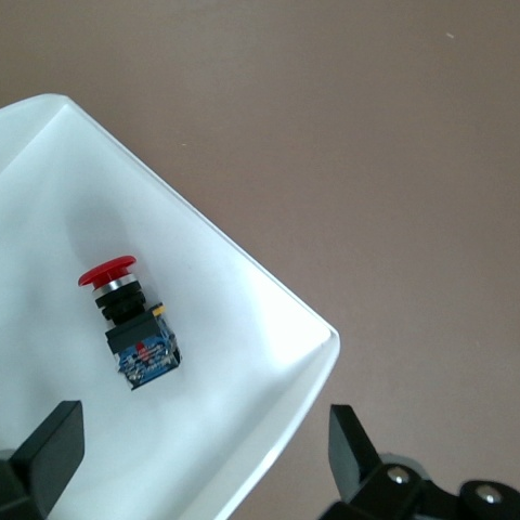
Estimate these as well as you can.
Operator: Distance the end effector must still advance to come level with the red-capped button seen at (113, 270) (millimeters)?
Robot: 111 millimeters
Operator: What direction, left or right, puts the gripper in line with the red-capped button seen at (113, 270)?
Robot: left
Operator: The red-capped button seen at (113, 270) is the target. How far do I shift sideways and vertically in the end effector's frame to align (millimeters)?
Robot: left by 68 millimeters, up by 42 millimeters
